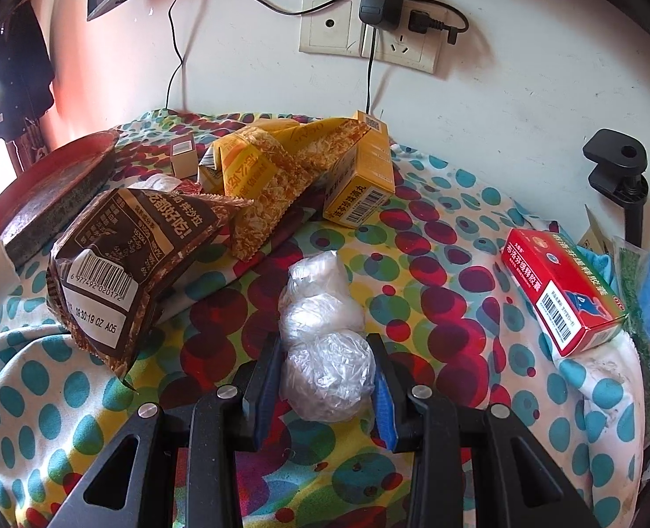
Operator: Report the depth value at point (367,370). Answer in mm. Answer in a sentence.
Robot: I'd say 90 mm.
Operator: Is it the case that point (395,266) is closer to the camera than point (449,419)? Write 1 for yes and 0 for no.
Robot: 0
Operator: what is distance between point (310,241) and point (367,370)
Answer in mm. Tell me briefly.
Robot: 118 mm
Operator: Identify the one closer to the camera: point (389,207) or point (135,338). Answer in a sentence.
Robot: Point (135,338) is the nearer one.
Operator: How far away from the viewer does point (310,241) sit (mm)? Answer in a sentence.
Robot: Its depth is about 192 mm.
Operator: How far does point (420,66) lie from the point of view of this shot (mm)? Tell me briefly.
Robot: 225 mm.
